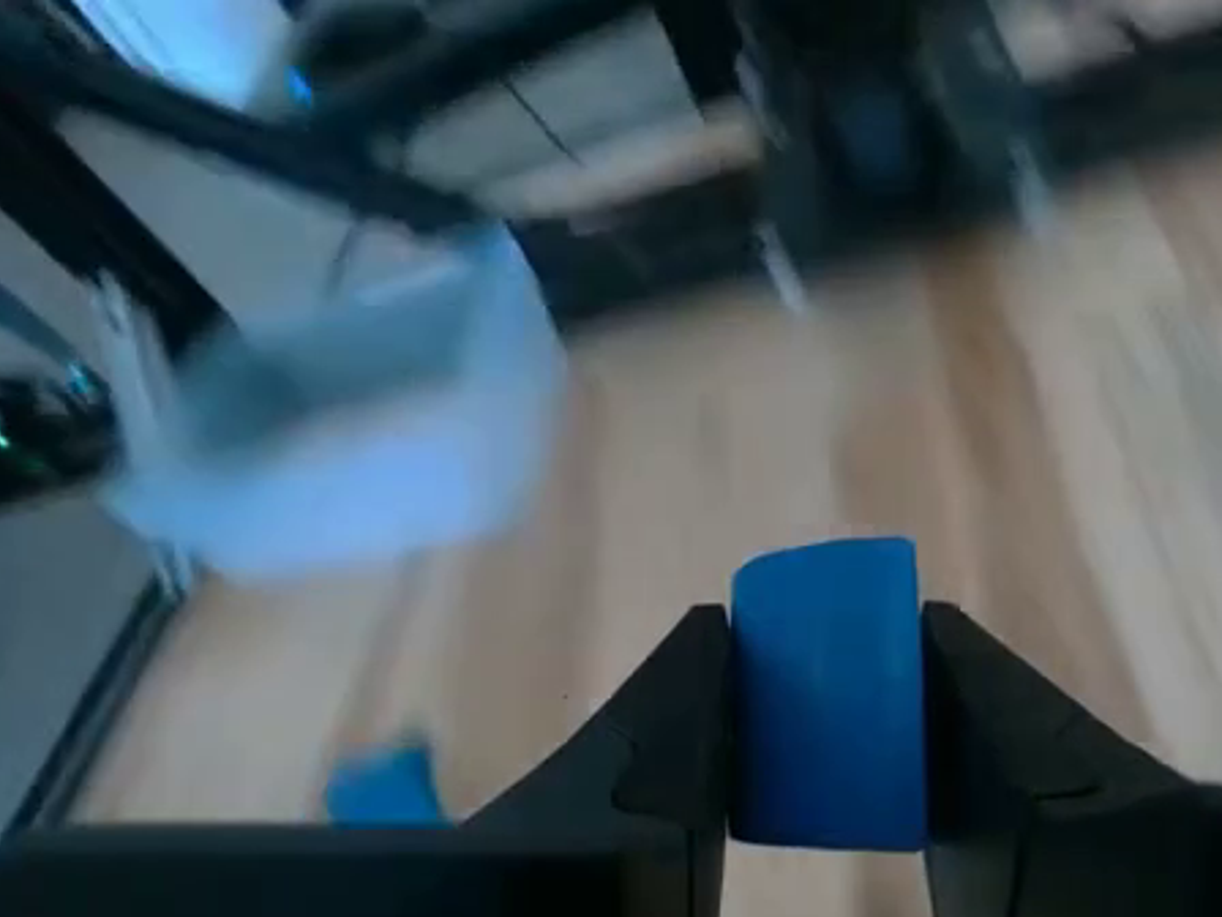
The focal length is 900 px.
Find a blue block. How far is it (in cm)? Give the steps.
Pixel: (827, 601)
Opposite edges: (829, 544), (829, 847)
Size in the image = 847 - 544 = 303 px
Real size: about 2.9 cm
Depth = focal length * real size / size in the image = 900 * 2.9 / 303 = 8.6 cm
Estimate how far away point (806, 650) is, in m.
0.09
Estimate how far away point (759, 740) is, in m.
0.09
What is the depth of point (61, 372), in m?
0.61
